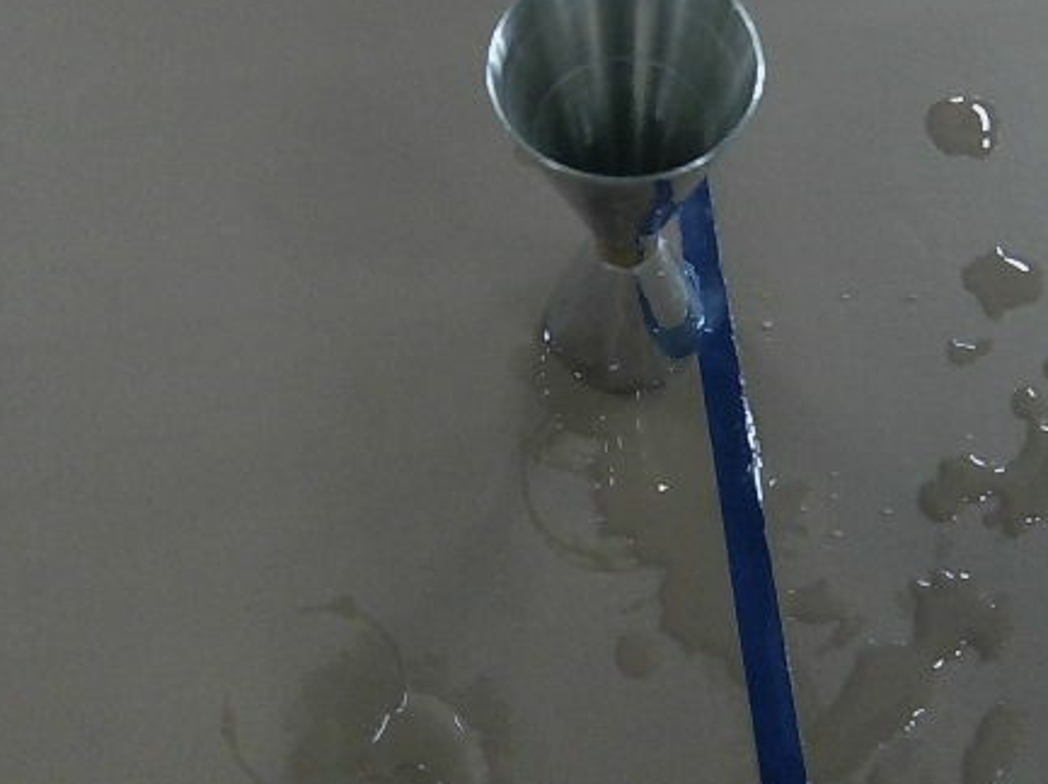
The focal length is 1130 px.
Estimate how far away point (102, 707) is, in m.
0.258
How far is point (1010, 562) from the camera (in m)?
0.276
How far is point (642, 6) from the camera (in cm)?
21.0
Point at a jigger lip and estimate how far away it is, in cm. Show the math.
Location: (671, 175)
Edge pixels: (487, 68), (763, 68)
Span in pixels = 763 − 487 = 276 px
True span ≈ 4.8 cm
Distance = focal length × true span ÷ span in pixels = 1130 × 4.8 ÷ 276 = 19.7 cm
